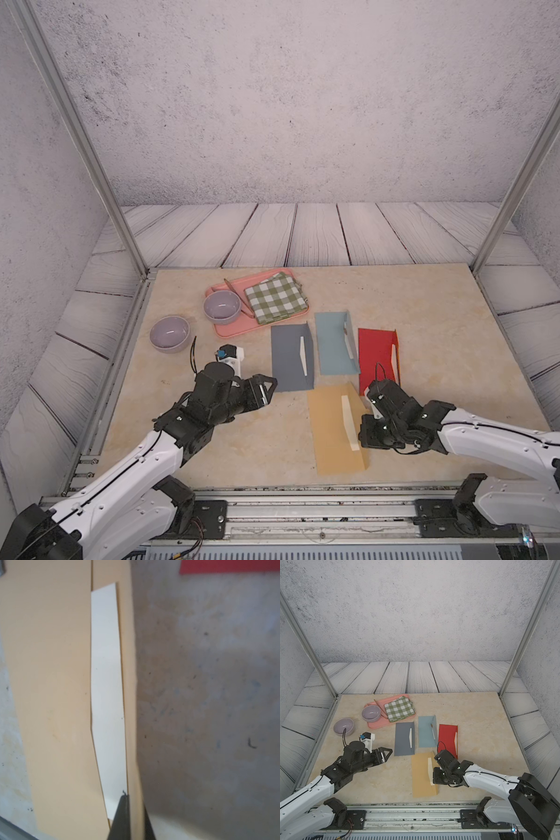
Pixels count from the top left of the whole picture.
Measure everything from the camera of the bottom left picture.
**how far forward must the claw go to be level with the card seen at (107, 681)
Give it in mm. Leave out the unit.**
28

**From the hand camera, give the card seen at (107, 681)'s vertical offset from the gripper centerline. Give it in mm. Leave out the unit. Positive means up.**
60

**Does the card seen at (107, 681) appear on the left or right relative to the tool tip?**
left

